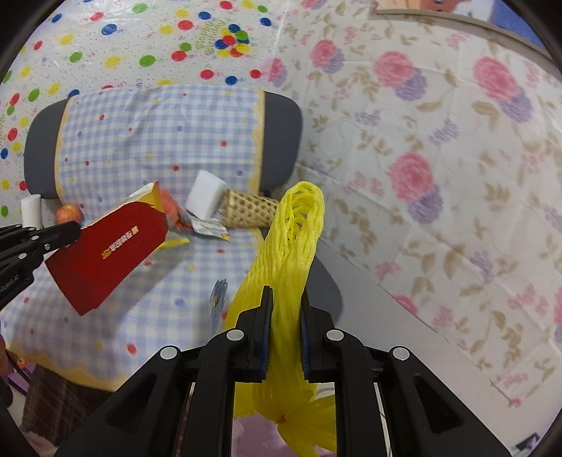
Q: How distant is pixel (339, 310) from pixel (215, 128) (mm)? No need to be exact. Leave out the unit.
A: 477
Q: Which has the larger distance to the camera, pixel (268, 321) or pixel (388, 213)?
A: pixel (388, 213)
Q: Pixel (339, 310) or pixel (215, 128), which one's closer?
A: pixel (339, 310)
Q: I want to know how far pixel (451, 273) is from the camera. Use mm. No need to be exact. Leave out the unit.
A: 355
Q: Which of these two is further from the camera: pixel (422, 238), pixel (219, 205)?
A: pixel (219, 205)
